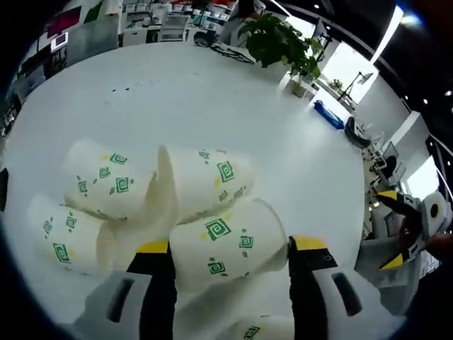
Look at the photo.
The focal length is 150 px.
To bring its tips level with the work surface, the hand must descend 4 cm.
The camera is 16 cm above the work surface.
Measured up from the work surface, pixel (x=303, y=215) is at 0 cm.
